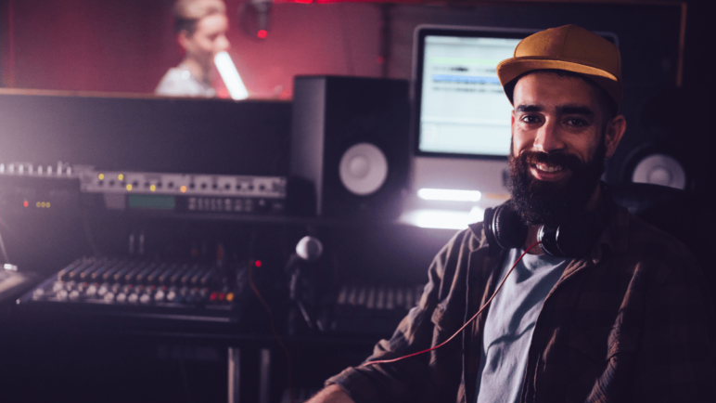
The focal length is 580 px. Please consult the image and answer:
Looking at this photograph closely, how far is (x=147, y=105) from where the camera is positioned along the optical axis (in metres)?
1.84

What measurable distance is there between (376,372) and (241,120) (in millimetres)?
1030

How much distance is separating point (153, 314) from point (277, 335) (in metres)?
0.29

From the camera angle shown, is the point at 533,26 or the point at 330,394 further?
the point at 533,26

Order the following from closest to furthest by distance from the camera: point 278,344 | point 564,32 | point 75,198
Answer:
1. point 564,32
2. point 278,344
3. point 75,198

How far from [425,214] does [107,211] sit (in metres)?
0.86

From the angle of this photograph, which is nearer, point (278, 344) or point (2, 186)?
point (278, 344)

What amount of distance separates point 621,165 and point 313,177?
842mm

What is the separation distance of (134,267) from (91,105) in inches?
24.8

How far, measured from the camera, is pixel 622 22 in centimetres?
233

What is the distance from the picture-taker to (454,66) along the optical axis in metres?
1.61

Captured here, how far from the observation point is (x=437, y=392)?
1088mm

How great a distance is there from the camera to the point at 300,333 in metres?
1.33

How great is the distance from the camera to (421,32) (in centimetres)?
160

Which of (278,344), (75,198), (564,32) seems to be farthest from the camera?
(75,198)

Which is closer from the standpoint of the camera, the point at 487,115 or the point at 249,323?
the point at 249,323

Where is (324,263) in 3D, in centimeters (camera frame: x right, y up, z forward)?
(-9, -17, 158)

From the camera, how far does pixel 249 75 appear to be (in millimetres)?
5529

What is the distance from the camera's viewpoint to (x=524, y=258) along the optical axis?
42.3 inches

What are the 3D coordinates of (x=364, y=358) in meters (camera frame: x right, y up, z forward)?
(0.02, -0.50, 1.85)

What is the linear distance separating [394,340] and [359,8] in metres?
4.26

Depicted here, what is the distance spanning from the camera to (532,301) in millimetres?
1024

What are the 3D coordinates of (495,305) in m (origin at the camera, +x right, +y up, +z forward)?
(0.26, -0.20, 1.08)
